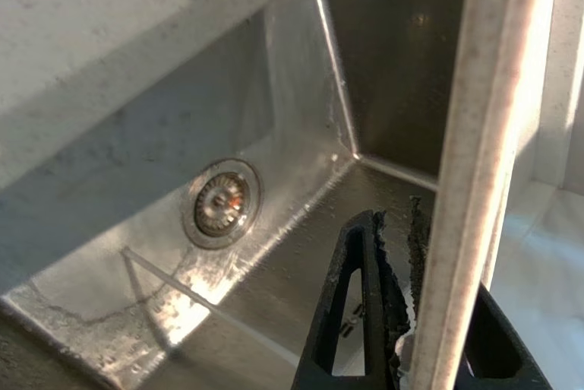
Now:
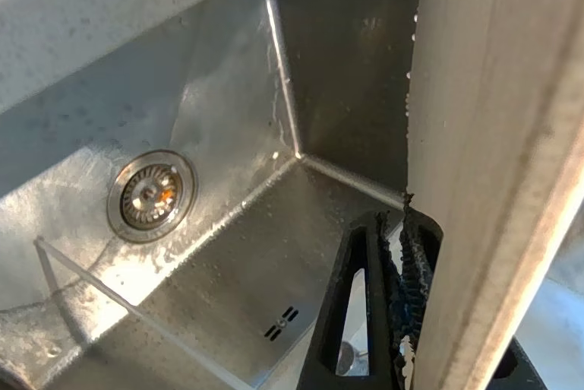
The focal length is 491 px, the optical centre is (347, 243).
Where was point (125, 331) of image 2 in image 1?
[204, 334]
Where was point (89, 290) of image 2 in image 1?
[170, 296]
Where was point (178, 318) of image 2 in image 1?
[252, 321]
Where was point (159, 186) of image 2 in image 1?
[228, 194]
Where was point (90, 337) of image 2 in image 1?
[173, 341]
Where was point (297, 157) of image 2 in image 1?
[355, 158]
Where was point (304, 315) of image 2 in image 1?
hidden
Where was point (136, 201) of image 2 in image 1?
[208, 210]
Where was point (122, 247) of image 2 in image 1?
[198, 254]
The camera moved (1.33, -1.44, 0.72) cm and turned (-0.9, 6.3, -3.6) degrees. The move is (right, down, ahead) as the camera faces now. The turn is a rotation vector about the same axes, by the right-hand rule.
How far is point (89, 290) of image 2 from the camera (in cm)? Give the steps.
In image 1: (170, 296)
Lens distortion: small
With the camera's turn undone = (170, 296) rotated by (0.9, -6.3, 3.6) degrees = (104, 277)
Shift in x = 104 − 89 = 15 px
Pixels from centre = 104 − 347 = -243 px
Depth = (focal length × move right − pixels from centre × move ahead) ÷ shift = (491 × 1.33 − (-243) × 0.72) ÷ 15 = (653.03 − (-174.96)) ÷ 15 = 827.99 ÷ 15 = 55.2 cm
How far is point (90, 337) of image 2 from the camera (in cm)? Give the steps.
In image 1: (173, 341)
Lens distortion: small
With the camera's turn undone = (173, 341) rotated by (0.9, -6.3, 3.6) degrees = (104, 324)
Shift in x = 104 − 90 = 14 px
Pixels from centre = 104 − 347 = -243 px
Depth = (focal length × move right − pixels from centre × move ahead) ÷ shift = (491 × 1.33 − (-243) × 0.72) ÷ 14 = (653.03 − (-174.96)) ÷ 14 = 827.99 ÷ 14 = 59.1 cm
